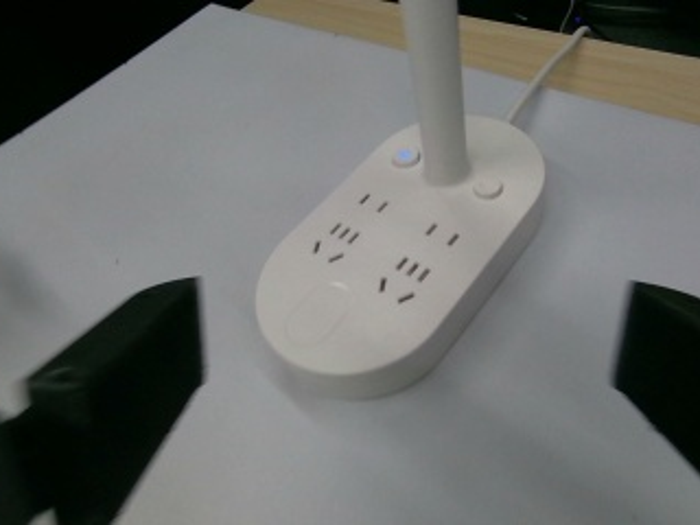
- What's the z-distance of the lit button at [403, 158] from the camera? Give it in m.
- 0.265 m
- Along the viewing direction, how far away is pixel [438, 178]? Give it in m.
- 0.243 m
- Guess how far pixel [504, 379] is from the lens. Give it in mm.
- 211 mm
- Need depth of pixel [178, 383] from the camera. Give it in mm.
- 81 mm
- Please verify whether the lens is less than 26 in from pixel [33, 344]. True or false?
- true
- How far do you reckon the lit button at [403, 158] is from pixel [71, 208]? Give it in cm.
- 27.2 cm
